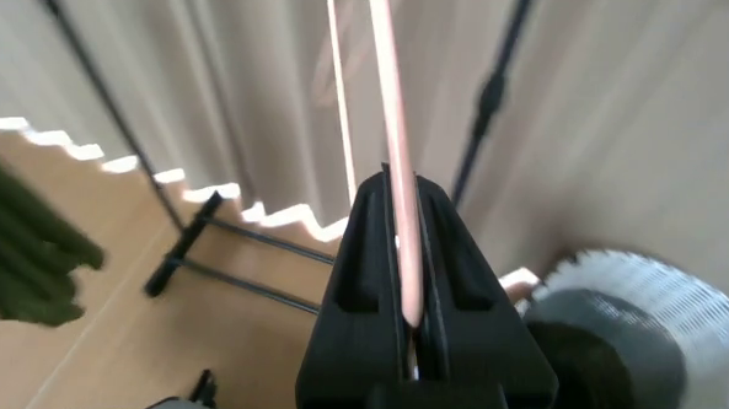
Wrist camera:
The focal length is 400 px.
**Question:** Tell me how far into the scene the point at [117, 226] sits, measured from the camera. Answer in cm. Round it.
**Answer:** I'd estimate 121 centimeters.

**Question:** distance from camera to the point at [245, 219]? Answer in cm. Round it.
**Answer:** It's 124 centimeters away.

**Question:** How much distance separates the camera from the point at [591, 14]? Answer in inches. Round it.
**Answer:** 22 inches or so.

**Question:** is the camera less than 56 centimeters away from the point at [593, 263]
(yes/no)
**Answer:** No.

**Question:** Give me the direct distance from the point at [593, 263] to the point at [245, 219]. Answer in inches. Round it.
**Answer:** That's roughly 38 inches.

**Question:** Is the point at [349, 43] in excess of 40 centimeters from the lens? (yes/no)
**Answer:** Yes.

